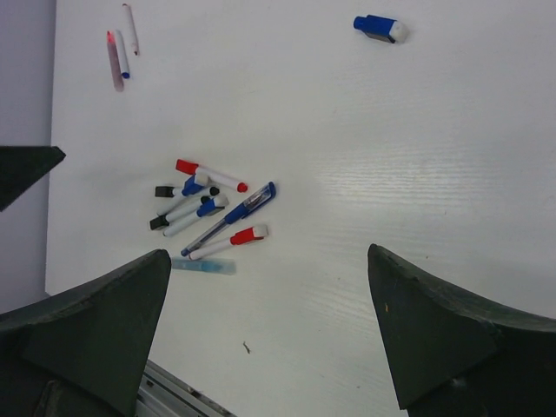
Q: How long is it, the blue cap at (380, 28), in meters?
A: About 0.041m
